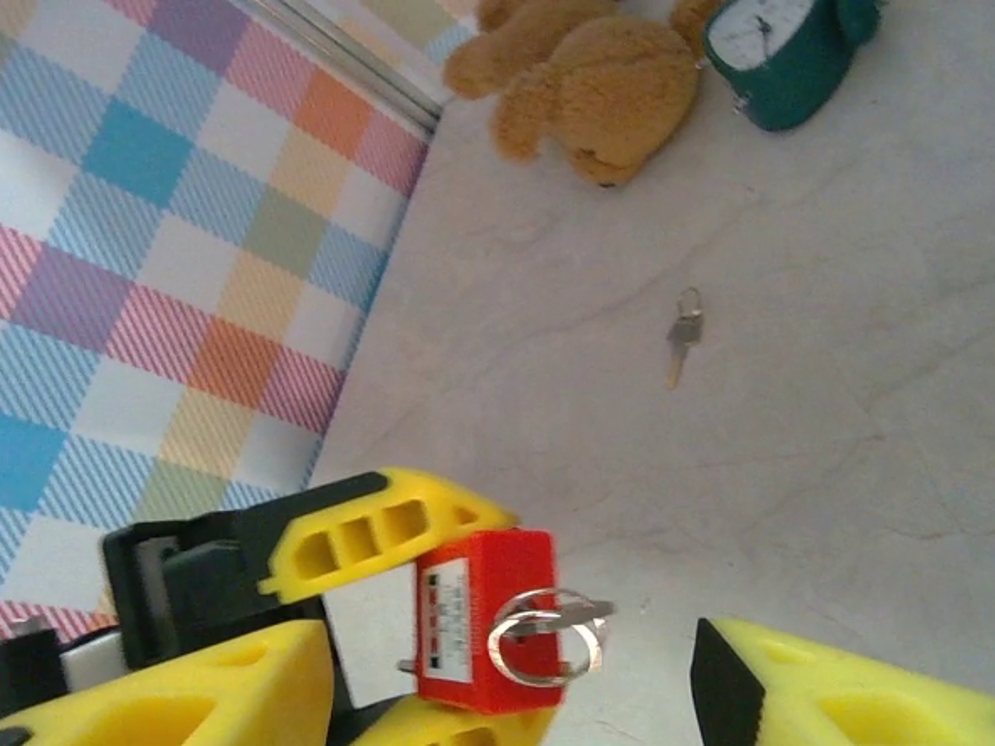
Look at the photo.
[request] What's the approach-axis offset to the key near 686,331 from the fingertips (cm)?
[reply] 34.9 centimetres
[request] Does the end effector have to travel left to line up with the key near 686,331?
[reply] No
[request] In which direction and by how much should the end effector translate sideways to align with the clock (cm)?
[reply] Right 16.5 centimetres
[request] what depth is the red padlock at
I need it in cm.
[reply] 14.7 centimetres
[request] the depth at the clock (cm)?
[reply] 38.9 centimetres
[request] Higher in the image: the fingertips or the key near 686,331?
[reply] The key near 686,331
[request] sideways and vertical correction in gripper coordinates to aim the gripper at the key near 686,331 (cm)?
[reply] Right 12.0 centimetres / down 7.7 centimetres
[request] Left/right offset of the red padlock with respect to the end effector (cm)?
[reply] Left 0.8 centimetres
